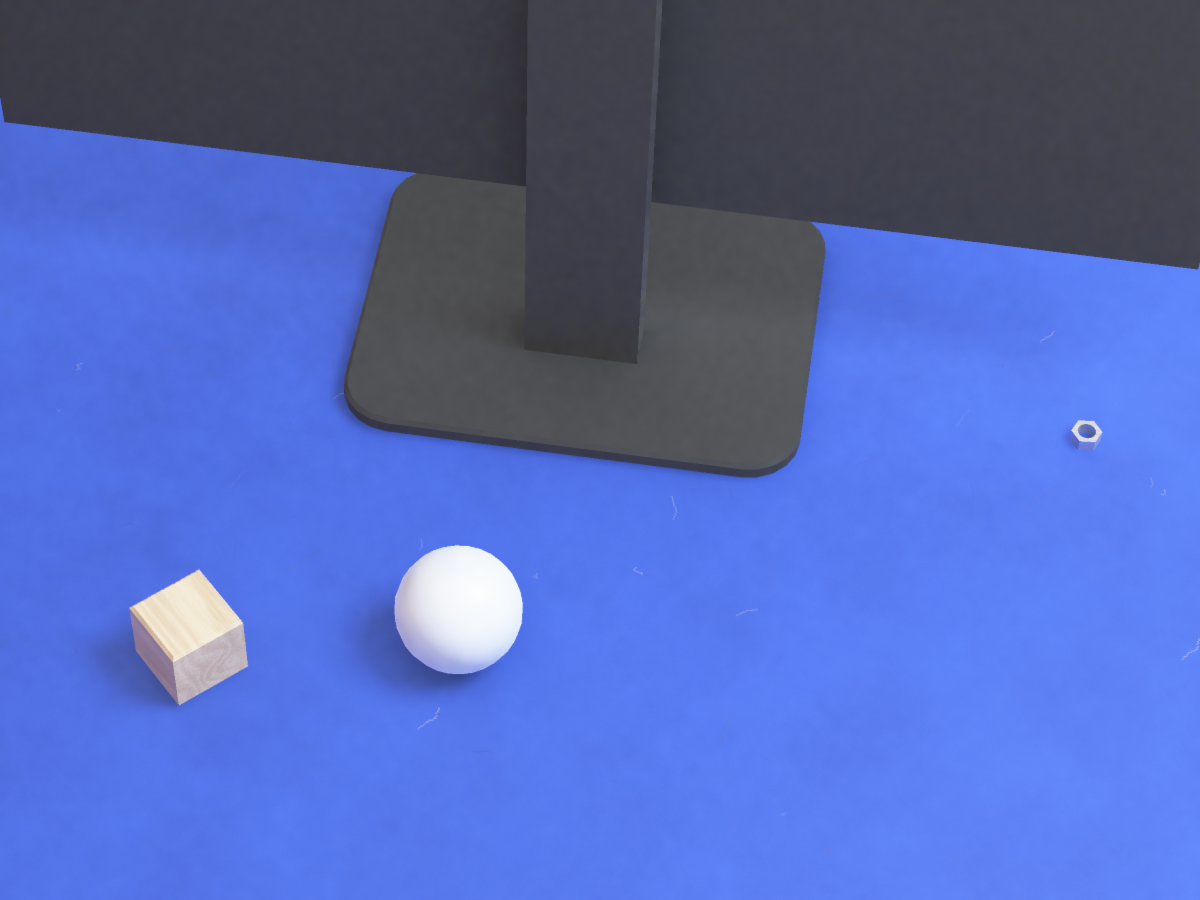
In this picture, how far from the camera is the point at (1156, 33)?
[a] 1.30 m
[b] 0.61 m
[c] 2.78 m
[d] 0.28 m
a
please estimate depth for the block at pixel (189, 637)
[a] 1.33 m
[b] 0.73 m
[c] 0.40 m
a
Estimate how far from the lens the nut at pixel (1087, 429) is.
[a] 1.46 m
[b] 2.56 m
a
